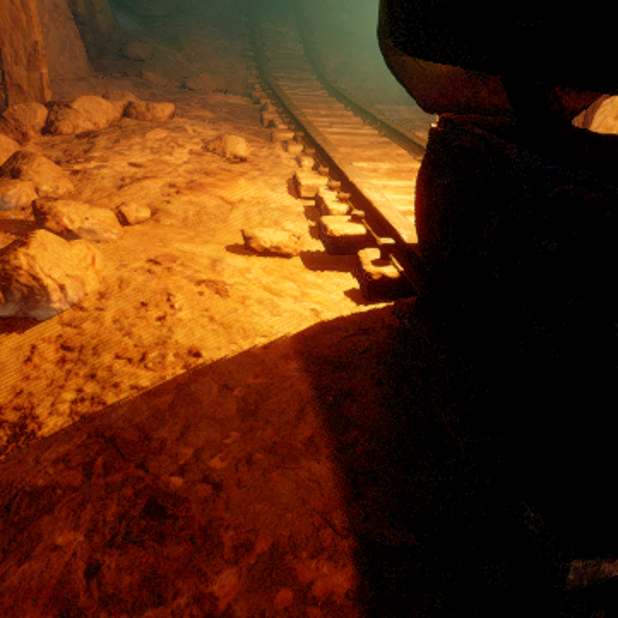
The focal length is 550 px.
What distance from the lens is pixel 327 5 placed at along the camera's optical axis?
28.4ft

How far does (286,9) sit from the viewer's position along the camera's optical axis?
27.6ft

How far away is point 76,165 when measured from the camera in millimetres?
3042

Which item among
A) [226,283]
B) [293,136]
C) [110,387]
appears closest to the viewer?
[110,387]

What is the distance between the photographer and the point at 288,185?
3.03 meters

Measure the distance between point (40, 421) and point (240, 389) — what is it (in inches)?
17.0

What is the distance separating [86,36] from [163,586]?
22.2 ft

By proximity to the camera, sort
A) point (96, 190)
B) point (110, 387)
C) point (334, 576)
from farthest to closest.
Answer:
point (96, 190) → point (110, 387) → point (334, 576)

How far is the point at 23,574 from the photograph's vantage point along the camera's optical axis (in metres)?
1.03

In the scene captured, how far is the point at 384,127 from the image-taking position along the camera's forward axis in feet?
14.1

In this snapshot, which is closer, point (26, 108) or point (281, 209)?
point (281, 209)

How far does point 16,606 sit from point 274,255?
1.58 meters

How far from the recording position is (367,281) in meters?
1.83

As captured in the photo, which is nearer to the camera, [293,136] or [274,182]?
[274,182]

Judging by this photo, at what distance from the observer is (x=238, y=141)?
10.7 ft

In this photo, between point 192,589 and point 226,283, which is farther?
point 226,283

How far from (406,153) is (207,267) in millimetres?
2110

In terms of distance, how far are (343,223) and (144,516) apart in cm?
146

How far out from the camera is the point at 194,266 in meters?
2.14

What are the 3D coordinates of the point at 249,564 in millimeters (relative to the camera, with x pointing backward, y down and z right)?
(-949, 396, -84)

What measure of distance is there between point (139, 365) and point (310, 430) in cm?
54

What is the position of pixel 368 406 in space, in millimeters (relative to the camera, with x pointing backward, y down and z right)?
(-1237, 209, 141)

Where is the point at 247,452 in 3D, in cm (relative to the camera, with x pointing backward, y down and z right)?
(-116, 28, -11)
